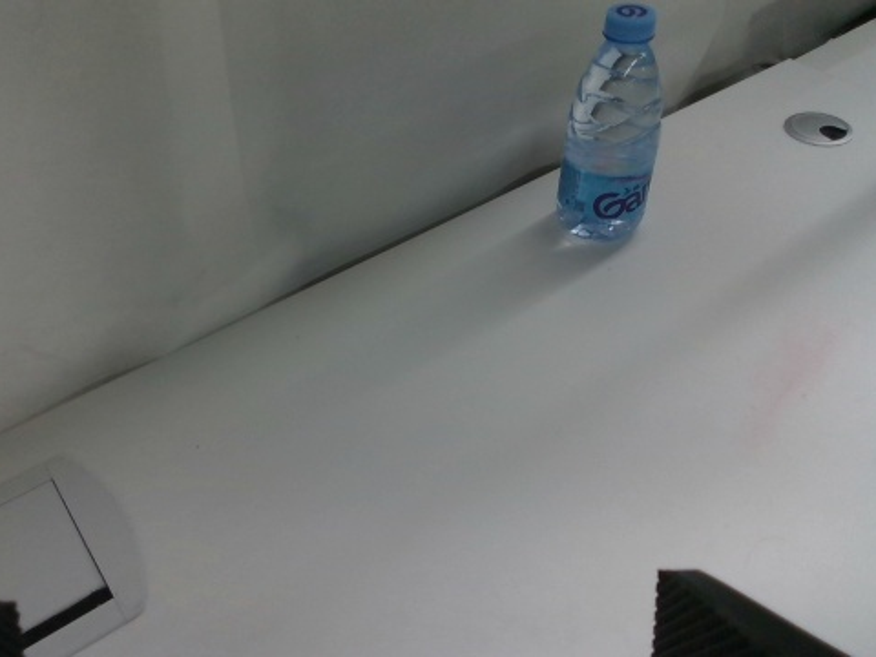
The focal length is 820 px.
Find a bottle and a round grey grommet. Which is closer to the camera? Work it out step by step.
Bottle: at (615, 117), depth ~ 56.7 cm
Round grey grommet: at (818, 128), depth ~ 71.2 cm
Compare the depths: 56.7 < 71.2
Closer to the camera: bottle
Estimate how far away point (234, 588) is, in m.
0.442
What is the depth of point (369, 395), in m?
0.530
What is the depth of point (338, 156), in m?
0.561
